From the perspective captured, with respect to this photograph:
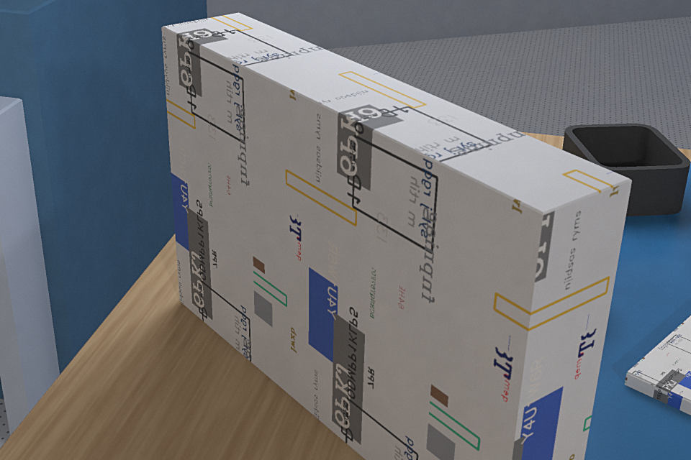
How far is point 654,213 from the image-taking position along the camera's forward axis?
847 millimetres

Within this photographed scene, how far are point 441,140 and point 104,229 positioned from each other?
66.29 inches

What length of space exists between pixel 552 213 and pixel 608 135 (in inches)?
21.03

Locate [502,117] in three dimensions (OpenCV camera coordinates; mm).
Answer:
(560, -401, 3572)

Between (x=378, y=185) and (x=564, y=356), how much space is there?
4.68 inches

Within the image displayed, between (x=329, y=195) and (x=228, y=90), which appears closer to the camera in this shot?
(x=329, y=195)

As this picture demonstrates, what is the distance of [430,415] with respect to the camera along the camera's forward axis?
1.656 feet

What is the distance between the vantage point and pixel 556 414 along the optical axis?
473 mm

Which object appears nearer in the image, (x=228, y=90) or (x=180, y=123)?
(x=228, y=90)

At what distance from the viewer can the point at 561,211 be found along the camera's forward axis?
411 mm

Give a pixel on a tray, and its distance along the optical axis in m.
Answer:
(635, 151), 0.922 m

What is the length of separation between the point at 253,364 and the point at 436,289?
21.0 cm

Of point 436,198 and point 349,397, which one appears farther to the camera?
point 349,397

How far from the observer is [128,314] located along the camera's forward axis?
0.697 m

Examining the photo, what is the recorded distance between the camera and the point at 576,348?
46.1 cm

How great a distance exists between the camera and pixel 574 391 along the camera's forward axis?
18.68 inches

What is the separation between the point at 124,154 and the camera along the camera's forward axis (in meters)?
2.114

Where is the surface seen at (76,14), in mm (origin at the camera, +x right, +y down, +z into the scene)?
(-490, -393, 1829)
